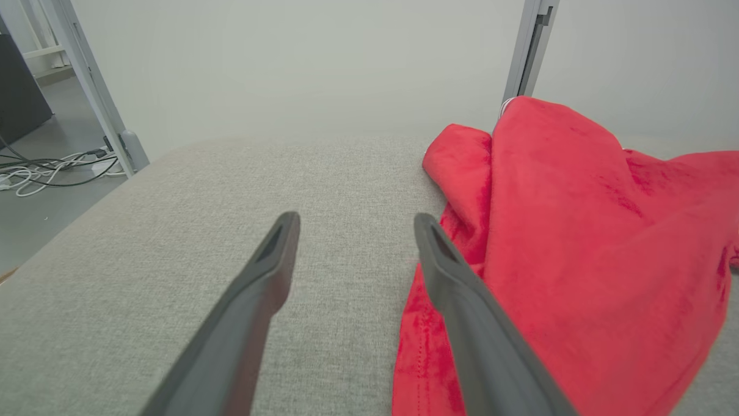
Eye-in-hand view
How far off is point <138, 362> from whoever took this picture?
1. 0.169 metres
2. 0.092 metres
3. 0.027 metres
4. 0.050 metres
1.
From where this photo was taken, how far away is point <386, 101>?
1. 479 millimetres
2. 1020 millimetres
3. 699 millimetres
3.
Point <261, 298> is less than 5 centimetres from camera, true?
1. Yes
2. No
2.
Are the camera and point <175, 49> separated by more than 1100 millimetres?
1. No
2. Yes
1.
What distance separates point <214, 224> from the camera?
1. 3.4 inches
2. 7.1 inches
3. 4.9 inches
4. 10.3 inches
4.
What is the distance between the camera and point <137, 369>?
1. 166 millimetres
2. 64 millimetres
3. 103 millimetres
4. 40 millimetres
1.
